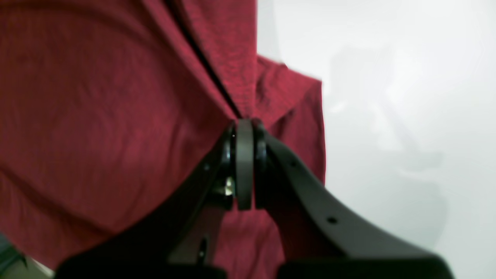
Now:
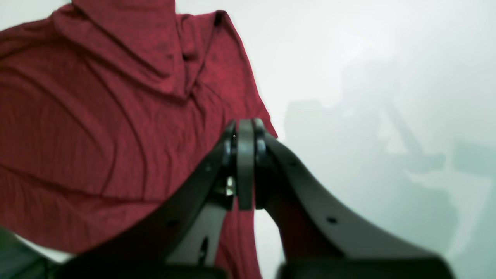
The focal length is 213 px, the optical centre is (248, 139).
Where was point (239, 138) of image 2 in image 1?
on the gripper
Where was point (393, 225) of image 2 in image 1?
out of view
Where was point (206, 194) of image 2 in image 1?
on the gripper
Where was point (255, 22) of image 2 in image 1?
[344, 105]
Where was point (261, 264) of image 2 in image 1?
out of view
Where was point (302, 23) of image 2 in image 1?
[399, 126]
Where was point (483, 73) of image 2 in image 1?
out of view
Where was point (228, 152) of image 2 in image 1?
on the gripper
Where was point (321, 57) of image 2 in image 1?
[407, 172]
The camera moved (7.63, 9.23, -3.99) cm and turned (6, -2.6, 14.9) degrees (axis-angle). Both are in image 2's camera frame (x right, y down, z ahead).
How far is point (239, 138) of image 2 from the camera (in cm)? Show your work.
In image 1: it moves with the camera, so can't triangulate
Depth ~ 9.8 cm
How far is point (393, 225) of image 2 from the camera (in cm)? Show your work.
In image 1: out of view, so can't triangulate
Depth ~ 20.3 cm
